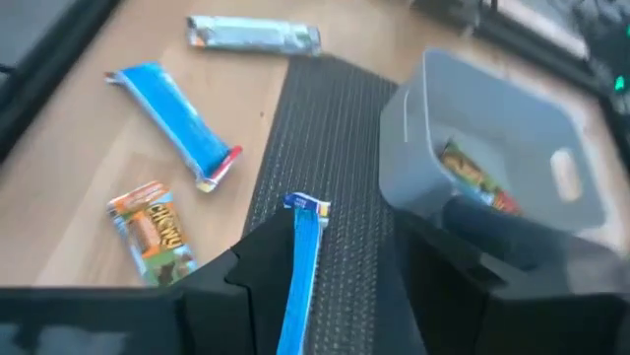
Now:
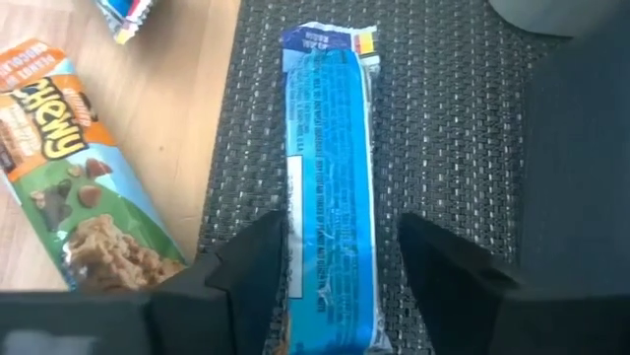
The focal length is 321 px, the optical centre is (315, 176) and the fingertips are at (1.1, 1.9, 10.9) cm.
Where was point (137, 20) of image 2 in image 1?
[216, 182]
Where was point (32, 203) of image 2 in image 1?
[153, 272]
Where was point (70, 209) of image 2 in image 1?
[174, 278]
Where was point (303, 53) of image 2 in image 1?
[293, 208]
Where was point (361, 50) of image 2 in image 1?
[321, 213]
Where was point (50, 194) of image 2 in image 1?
[164, 268]
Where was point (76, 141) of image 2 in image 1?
[178, 241]
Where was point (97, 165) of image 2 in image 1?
[187, 255]
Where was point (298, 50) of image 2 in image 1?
[291, 206]
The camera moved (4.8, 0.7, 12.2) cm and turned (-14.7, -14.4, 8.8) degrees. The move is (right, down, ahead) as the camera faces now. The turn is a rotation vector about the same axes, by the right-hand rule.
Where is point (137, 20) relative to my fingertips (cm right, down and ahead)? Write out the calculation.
Same point in image 1: (216, 182)
Lens distortion: small
Corrected for the turn = (216, 182) rotated by (14.7, 14.4, -8.8) degrees = (294, 109)
Shift in x = 294 - 137 = 157 px
Pixels from centre = 294 - 315 = -21 px
Depth = (focal length * move right - pixels from centre * move ahead) / shift = (321 * 4.8 - (-21) * 12.2) / 157 = (1540.8 - (-256.2)) / 157 = 1797 / 157 = 11.4 cm
Right of the camera: about -6.4 cm
Down from the camera: about -5.7 cm
Offset = (right, down, depth) - fingertips = (-6.4, -5.7, 11.4) - (1.1, 1.9, 10.9) = (-7.5, -7.6, 0.5) cm
Is that point where the fingertips would close? no
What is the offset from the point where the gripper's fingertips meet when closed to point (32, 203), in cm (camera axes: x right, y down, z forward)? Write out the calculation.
Same point in image 1: (153, 272)
Lens distortion: small
Corrected for the turn = (153, 272) rotated by (14.7, 14.4, -8.8) degrees = (258, 197)
Shift in x = 258 - 32 = 226 px
Pixels from centre = 258 - 315 = -57 px
Depth = (focal length * move right - pixels from centre * move ahead) / shift = (321 * 4.8 - (-57) * 12.2) / 226 = (1540.8 - (-695.4)) / 226 = 2236.2 / 226 = 9.9 cm
Right of the camera = (x - centre x) * depth / focal length = (32 - 315) * 9.9 / 321 = -8.7 cm
Down from the camera = (y - centre y) * depth / focal length = (203 - 176) * 9.9 / 321 = 0.8 cm
Offset = (right, down, depth) - fingertips = (-8.7, 0.8, 9.9) - (1.1, 1.9, 10.9) = (-9.8, -1.1, -1.0) cm
Is that point where the fingertips would close? no
